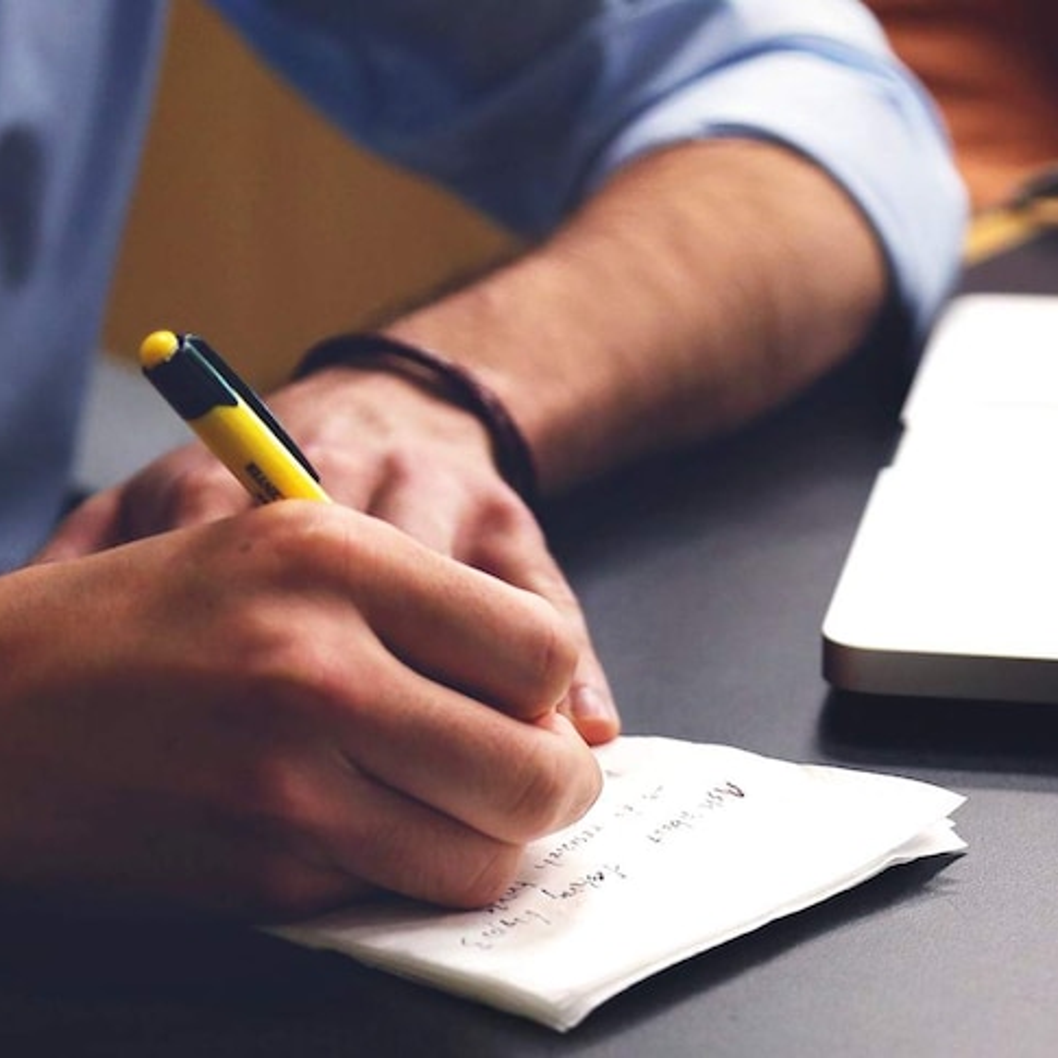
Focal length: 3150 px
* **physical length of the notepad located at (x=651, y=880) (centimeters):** 13.8
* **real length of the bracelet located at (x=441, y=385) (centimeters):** 6.3
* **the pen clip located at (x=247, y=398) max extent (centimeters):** 4.1
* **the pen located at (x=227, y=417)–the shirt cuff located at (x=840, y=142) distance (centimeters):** 37.6
